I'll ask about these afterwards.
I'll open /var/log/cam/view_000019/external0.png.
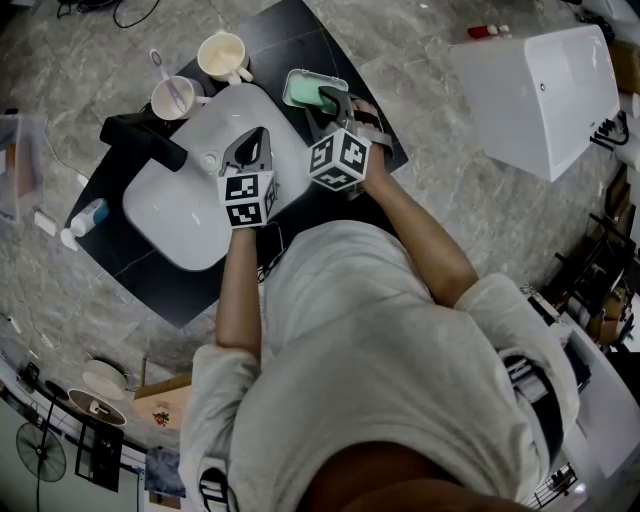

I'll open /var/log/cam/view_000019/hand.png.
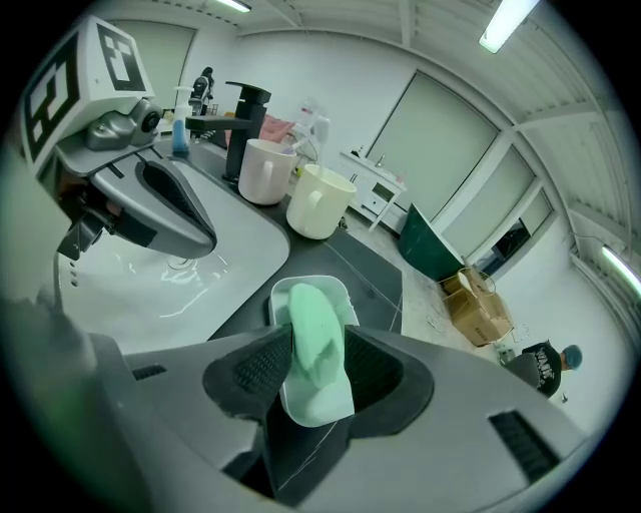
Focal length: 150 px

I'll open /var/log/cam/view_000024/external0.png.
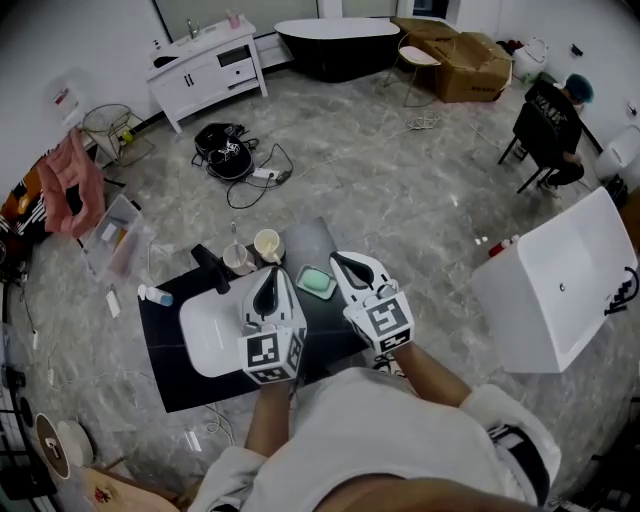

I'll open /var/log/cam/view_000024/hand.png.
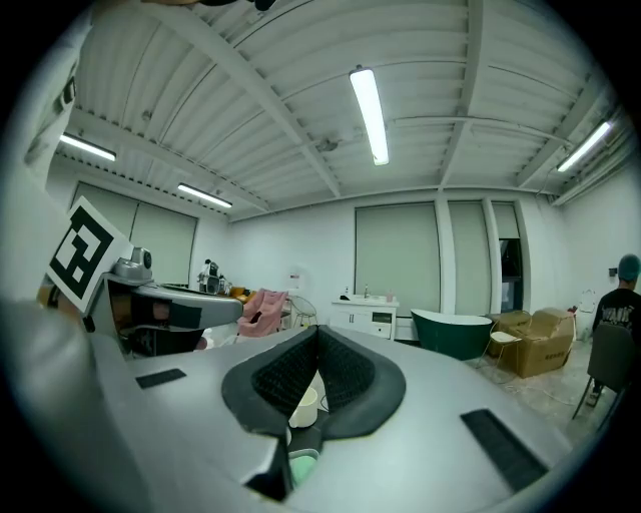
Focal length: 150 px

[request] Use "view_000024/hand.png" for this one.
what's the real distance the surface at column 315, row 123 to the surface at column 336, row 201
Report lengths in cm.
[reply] 174
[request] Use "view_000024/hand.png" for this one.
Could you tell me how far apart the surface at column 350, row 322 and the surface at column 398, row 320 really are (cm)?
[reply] 88
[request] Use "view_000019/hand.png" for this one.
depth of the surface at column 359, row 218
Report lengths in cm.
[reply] 231
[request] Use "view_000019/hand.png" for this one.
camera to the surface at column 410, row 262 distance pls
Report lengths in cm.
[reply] 203
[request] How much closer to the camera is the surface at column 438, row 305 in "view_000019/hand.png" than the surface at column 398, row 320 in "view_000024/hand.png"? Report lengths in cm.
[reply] 61
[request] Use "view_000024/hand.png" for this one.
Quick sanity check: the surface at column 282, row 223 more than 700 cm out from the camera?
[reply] No.
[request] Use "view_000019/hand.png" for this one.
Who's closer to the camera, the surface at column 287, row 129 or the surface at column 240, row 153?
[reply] surface at column 240, row 153
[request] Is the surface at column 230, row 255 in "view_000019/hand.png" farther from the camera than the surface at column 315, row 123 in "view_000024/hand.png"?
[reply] No.
